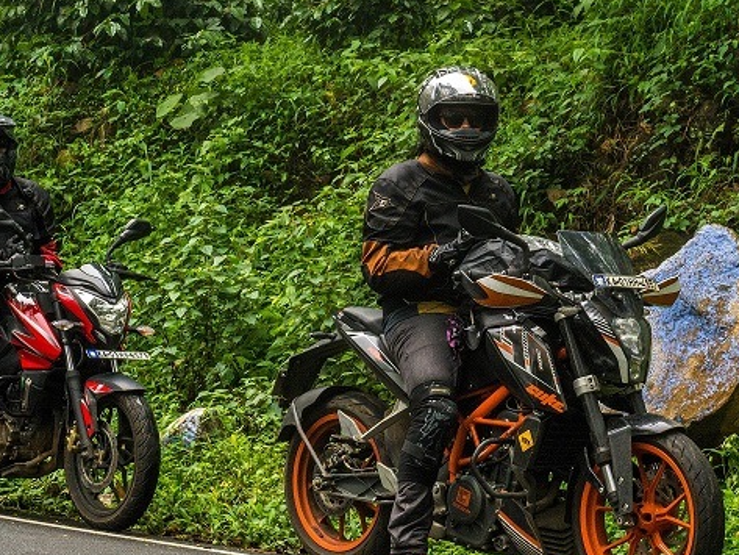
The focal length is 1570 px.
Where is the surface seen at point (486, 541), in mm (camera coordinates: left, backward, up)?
(-554, -7378, -1248)

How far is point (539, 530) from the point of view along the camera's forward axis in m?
7.30

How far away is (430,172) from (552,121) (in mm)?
5606

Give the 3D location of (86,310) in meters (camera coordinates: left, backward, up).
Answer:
(1.72, -9.55, -0.20)

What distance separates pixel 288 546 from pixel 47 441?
1.89m

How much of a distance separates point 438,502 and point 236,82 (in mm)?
9073

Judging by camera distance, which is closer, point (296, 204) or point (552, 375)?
point (552, 375)

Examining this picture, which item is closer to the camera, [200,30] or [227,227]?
[227,227]

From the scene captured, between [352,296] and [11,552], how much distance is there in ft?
15.8

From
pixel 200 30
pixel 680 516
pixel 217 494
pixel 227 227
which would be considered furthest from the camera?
pixel 200 30

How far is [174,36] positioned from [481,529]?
11.3 metres

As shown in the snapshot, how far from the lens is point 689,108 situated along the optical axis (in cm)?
1260

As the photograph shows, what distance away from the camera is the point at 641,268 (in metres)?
11.3

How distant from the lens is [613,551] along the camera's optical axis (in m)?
7.62

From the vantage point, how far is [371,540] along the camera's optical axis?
8.05m

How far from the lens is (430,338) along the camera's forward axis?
767 cm

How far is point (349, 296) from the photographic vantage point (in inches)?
485

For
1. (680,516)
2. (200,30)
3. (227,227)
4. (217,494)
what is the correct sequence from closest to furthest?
(680,516), (217,494), (227,227), (200,30)

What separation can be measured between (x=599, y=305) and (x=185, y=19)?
1136 cm

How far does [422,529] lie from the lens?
7.55 m

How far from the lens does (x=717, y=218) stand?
11.5m

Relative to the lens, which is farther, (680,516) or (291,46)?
(291,46)

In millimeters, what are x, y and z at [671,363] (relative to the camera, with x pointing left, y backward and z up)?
(-1936, -10044, -552)
